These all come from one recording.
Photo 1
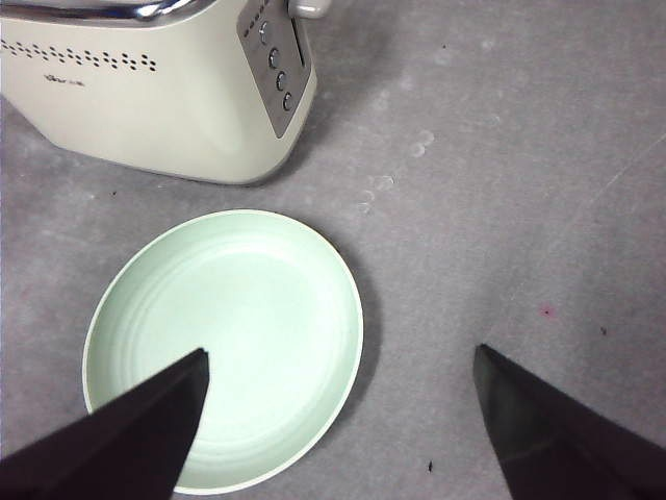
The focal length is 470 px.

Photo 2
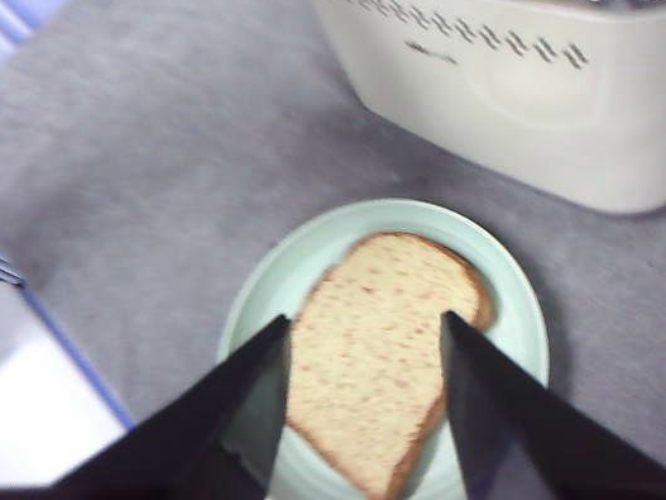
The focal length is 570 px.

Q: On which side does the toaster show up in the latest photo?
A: right
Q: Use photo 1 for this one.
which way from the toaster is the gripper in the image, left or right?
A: right
